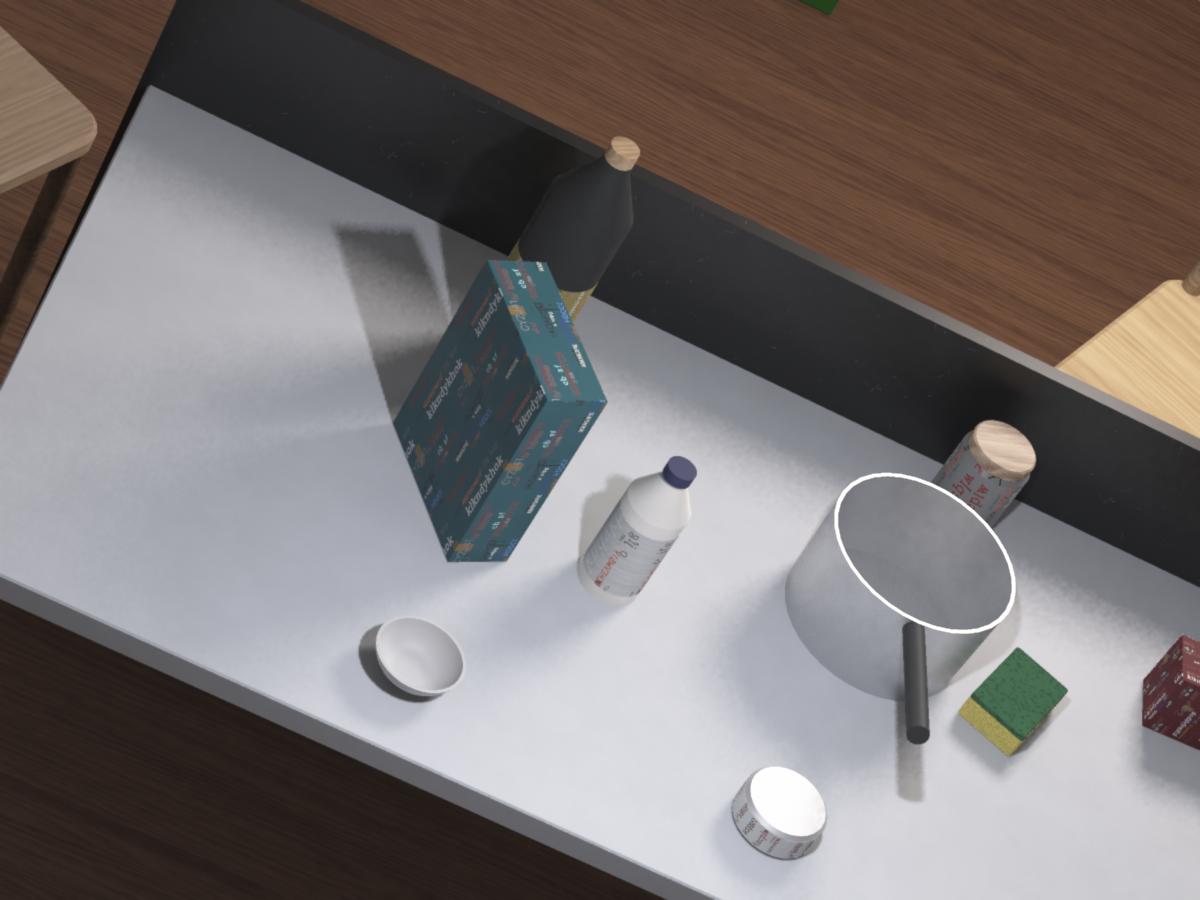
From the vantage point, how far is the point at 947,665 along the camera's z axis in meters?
3.323

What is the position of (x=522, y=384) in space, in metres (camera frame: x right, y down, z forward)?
(-0.071, -0.060, 3.095)

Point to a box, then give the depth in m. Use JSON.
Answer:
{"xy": [498, 411], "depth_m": 3.131}

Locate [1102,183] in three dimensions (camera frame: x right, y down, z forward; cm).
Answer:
(79.6, -42.2, 538.1)

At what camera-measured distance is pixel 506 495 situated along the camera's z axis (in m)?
3.155

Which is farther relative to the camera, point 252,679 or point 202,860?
point 202,860

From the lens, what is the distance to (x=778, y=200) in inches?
196.33

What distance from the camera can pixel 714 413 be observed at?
11.549 ft

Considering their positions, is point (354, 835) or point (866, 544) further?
point (354, 835)

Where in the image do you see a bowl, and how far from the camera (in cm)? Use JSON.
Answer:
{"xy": [419, 656], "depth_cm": 310.9}

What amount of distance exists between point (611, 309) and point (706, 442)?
0.186 metres

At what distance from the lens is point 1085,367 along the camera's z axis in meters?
4.233

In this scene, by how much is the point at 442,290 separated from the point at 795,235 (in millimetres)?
1554

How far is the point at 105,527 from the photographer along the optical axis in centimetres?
305.6

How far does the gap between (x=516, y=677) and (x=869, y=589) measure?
0.363m

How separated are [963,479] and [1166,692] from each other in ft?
0.981

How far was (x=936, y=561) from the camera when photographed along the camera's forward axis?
345.3 centimetres

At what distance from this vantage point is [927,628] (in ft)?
10.710

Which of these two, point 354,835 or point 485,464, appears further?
point 354,835
